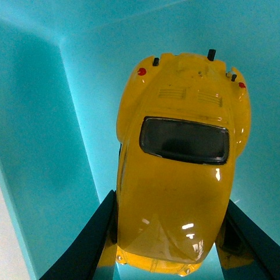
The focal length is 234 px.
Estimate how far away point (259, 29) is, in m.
0.18
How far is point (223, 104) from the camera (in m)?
0.07
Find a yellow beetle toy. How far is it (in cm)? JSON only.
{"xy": [180, 158], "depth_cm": 6.8}
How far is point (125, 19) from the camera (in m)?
0.20
